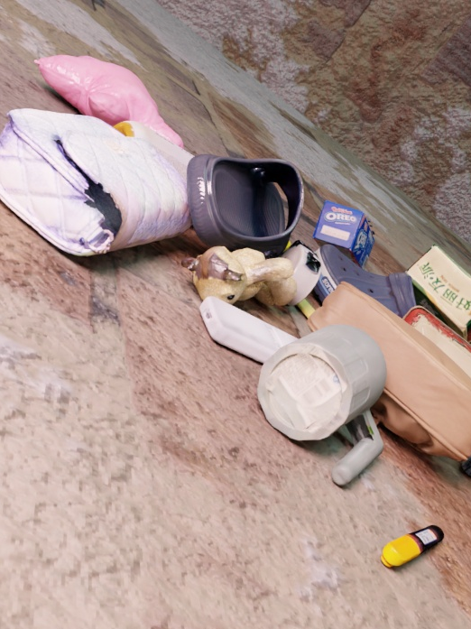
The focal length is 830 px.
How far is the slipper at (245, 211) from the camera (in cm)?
87.2
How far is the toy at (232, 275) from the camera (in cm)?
80.9
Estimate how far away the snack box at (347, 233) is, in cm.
116.5
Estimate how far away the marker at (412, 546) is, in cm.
64.1
